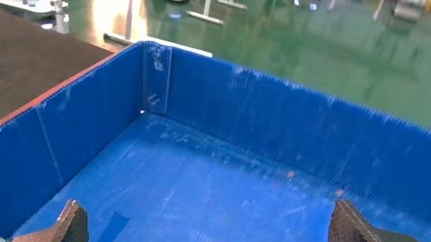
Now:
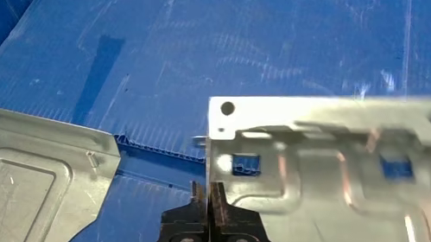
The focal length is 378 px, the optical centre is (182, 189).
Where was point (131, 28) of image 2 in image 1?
[136, 212]
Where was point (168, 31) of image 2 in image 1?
[160, 219]
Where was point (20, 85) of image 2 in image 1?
hidden
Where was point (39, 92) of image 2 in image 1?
out of view
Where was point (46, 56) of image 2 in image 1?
hidden
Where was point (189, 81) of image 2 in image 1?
out of view
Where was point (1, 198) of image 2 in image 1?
out of view
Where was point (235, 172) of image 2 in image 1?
out of view
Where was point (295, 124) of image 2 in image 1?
out of view
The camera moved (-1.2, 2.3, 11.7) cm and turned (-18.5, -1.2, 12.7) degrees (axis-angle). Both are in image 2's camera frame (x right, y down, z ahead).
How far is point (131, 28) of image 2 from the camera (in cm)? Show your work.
In image 1: (136, 212)
Lens distortion: small
Corrected for the turn = (136, 212) rotated by (18.5, 1.2, -12.7) degrees = (135, 98)
Shift in y = 98 - 28 = 70 px
Pixels from centre = 98 - 189 = -91 px
Depth = (focal length * move down - pixels from centre * move ahead) / shift = (378 * 2.3 - (-91) * 11.7) / 70 = (869.4 - (-1064.7)) / 70 = 1934.1 / 70 = 27.6 cm
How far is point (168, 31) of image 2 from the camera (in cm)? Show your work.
In image 1: (160, 219)
Lens distortion: small
Corrected for the turn = (160, 219) rotated by (18.5, 1.2, -12.7) degrees = (161, 99)
Shift in y = 99 - 31 = 68 px
Pixels from centre = 99 - 189 = -90 px
Depth = (focal length * move down - pixels from centre * move ahead) / shift = (378 * 2.3 - (-90) * 11.7) / 68 = (869.4 - (-1053)) / 68 = 1922.4 / 68 = 28.3 cm
